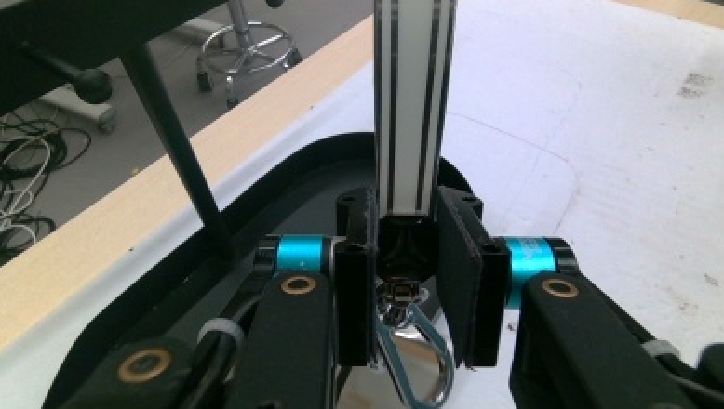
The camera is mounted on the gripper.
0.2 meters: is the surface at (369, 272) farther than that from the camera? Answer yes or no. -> No
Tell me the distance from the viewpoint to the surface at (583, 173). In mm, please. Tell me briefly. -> From the lens, the surface at (583, 173) is about 330 millimeters away.
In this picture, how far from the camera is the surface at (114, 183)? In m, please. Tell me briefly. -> The estimated depth of the surface at (114, 183) from the camera is 1.170 meters.
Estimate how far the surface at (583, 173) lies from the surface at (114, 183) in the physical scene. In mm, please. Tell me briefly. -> A string stretched from the surface at (114, 183) to the surface at (583, 173) would measure 1234 millimeters.
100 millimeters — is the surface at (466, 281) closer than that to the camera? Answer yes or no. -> Yes
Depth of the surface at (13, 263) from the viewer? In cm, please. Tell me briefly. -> The range from the camera to the surface at (13, 263) is 30.0 centimeters.
